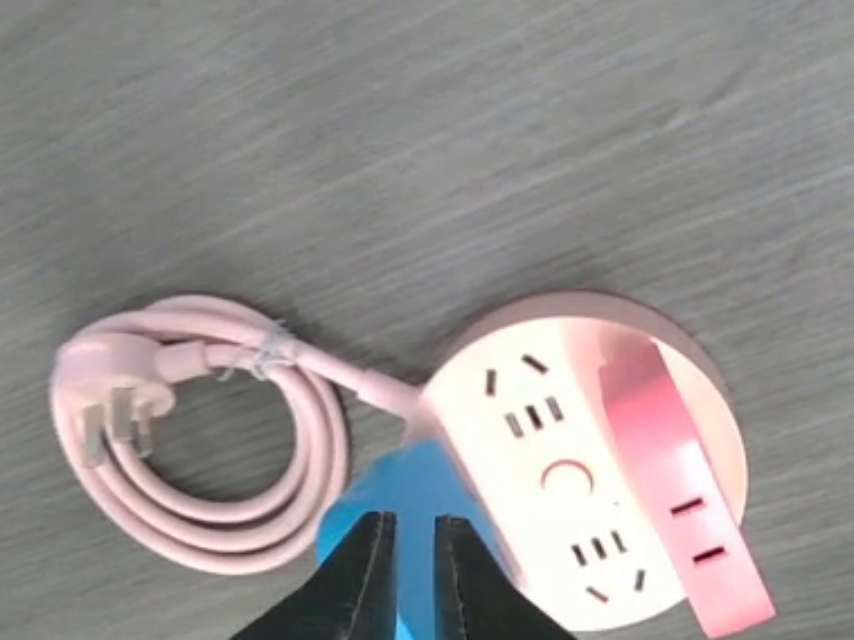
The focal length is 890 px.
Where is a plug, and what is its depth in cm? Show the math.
Location: (111, 381)
Opposite edges: (103, 333), (122, 441)
Span in pixels = √((122 − 103)² + (441 − 333)²) = 110 px
Actual span ≈ 3.6 cm
Distance = focal length × actual span / span in pixels = 890 × 3.6 / 110 = 29.1 cm
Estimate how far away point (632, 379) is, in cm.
20.3
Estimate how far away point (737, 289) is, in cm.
25.5
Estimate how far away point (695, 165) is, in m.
0.245
